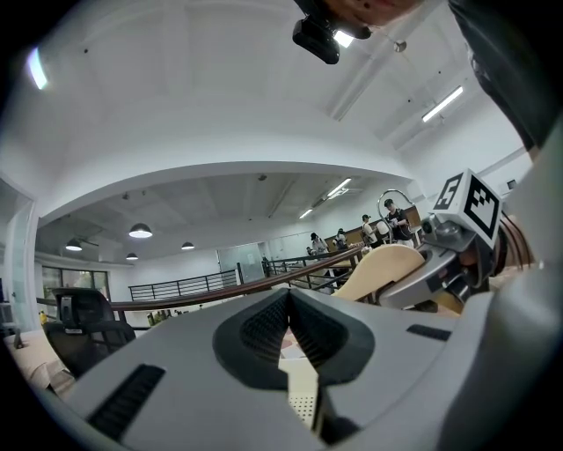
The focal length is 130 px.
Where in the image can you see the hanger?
[387,263]

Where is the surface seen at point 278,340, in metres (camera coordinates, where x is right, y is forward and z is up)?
(-0.004, 0.082, -0.088)

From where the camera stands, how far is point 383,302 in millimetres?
121

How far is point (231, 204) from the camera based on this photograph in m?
4.746

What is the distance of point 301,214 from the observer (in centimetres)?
618.6

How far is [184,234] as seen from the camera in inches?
192.30

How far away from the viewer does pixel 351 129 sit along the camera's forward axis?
2295 mm

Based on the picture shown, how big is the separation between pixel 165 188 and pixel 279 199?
146.57 inches

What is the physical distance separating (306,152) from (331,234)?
178.85 inches

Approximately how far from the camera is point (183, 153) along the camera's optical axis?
1.088m

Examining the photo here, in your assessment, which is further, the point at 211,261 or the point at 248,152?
the point at 211,261

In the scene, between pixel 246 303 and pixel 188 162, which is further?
pixel 188 162

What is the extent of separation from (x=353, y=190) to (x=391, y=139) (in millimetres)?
2274

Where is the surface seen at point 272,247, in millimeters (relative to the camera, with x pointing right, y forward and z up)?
(-496, 5577, -990)

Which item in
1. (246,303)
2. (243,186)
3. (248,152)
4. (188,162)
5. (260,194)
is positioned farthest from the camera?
(260,194)

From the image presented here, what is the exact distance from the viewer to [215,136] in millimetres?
1264

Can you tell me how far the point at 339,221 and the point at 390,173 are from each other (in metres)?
3.215

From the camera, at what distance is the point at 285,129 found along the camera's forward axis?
1.657 metres
